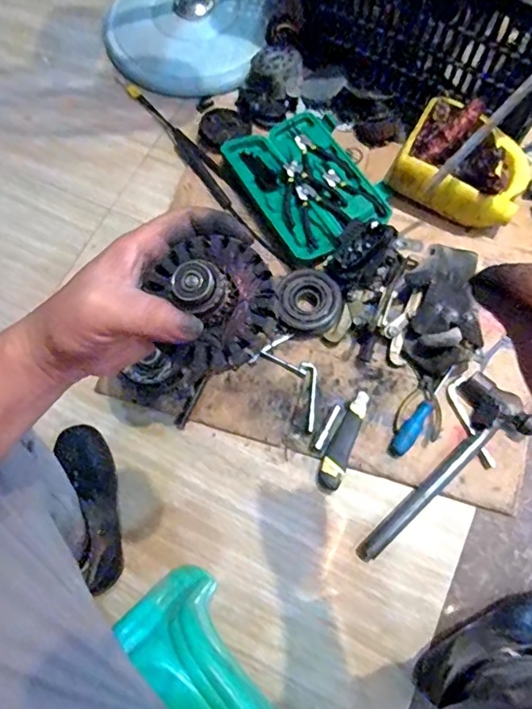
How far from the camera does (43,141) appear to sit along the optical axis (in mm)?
1078

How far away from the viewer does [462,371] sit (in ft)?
2.723

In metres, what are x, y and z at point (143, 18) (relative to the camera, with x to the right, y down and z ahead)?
(-0.272, -0.744, 1.122)

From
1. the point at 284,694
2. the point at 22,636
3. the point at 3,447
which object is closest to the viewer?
the point at 3,447

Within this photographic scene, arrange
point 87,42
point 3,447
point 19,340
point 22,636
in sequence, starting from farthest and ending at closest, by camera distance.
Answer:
point 87,42
point 22,636
point 3,447
point 19,340

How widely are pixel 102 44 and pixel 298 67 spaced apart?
0.491 metres

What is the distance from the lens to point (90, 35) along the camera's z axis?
3.884 ft

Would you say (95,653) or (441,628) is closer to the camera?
(95,653)

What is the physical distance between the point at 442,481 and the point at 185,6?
1.103 m

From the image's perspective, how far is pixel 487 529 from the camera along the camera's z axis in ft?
2.522

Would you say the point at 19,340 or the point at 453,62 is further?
the point at 453,62

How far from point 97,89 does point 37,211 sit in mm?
348

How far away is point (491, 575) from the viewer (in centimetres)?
74.7

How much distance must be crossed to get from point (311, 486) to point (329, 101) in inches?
30.70

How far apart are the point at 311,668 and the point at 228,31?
3.987 ft

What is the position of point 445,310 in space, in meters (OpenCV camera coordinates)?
(0.303, -0.074, 0.858)

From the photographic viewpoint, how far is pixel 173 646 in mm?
567

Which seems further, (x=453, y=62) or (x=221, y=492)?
(x=453, y=62)

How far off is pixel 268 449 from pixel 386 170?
0.572 m

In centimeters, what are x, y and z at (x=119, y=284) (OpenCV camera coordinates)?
(-8.1, -3.9, 28.2)

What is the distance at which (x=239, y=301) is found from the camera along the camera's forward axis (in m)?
0.283

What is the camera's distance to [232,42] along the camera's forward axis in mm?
1094

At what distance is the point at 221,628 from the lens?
0.748 m
